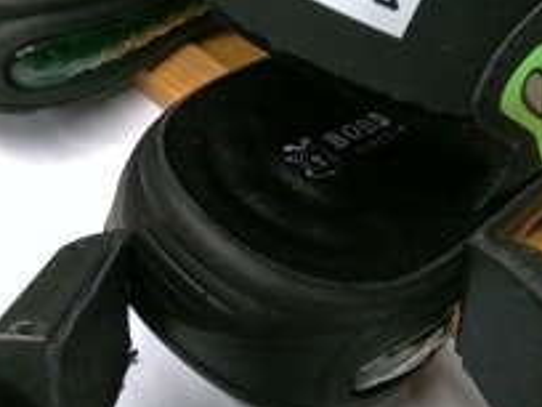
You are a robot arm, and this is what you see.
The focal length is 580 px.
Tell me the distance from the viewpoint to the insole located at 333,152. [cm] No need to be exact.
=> 10
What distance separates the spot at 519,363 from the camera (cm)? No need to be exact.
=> 8
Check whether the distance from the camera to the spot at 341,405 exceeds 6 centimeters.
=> yes
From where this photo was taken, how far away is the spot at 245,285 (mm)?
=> 82
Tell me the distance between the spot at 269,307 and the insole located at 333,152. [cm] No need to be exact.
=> 3
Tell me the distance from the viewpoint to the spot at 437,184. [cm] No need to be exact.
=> 10
